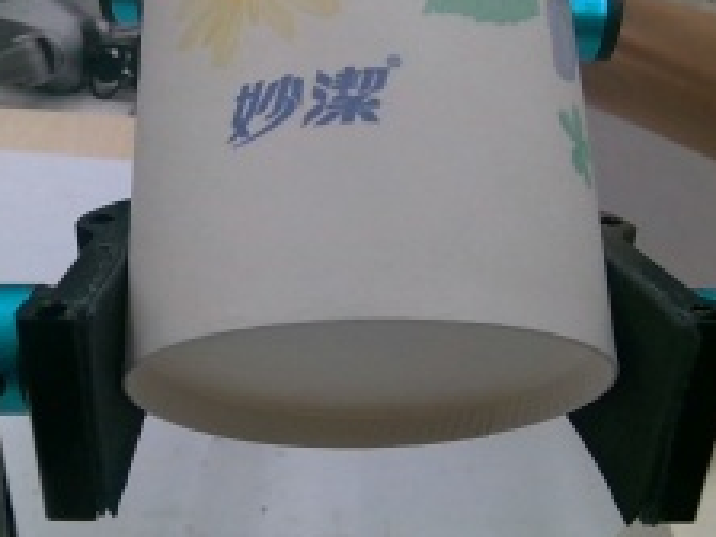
Q1. farther from camera: the surface at <126, 14> or the surface at <71, 14>?
A) the surface at <71, 14>
B) the surface at <126, 14>
A1. A) the surface at <71, 14>

Q2. Give me the range from the camera to the surface at <23, 91>.
A) 1812mm
B) 957mm
C) 3431mm
D) 6496mm
A2. A) 1812mm

Q3. What's the depth to the surface at <461, 241>?
A) 599mm
B) 283mm
C) 63mm
D) 134mm
A3. C) 63mm

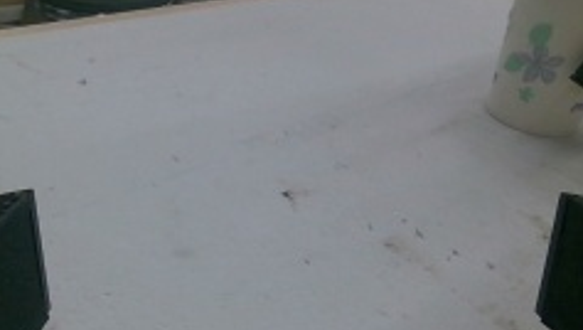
Q4. farther from camera: the surface at <397, 18> or the surface at <156, 227>?
A) the surface at <156, 227>
B) the surface at <397, 18>
A4. B) the surface at <397, 18>

Q5. Give me the range from the camera to the surface at <507, 252>.
A) 125mm
B) 226mm
C) 410mm
D) 69mm
A5. B) 226mm

Q6. What's the depth to the surface at <298, 60>?
A) 98mm
B) 50mm
C) 194mm
D) 384mm
A6. D) 384mm

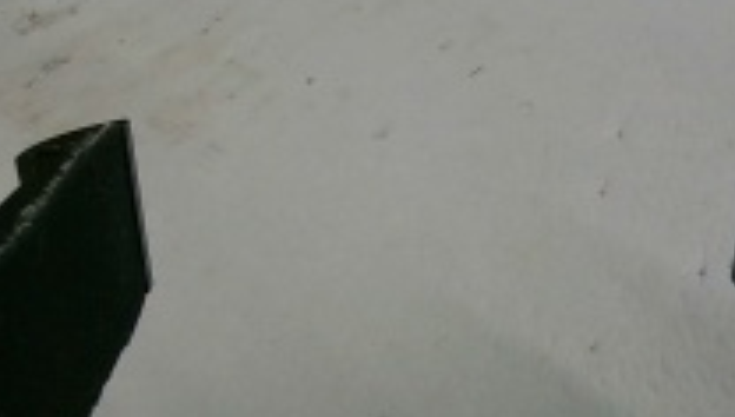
Q7. farther from camera: the surface at <545, 273> or the surface at <577, 107>?
A) the surface at <545, 273>
B) the surface at <577, 107>
A7. B) the surface at <577, 107>

Q8. Give me the range from the camera to the surface at <443, 125>.
A) 94mm
B) 187mm
A8. B) 187mm

Q9. What's the depth to the surface at <26, 143>?
A) 205mm
B) 357mm
A9. A) 205mm

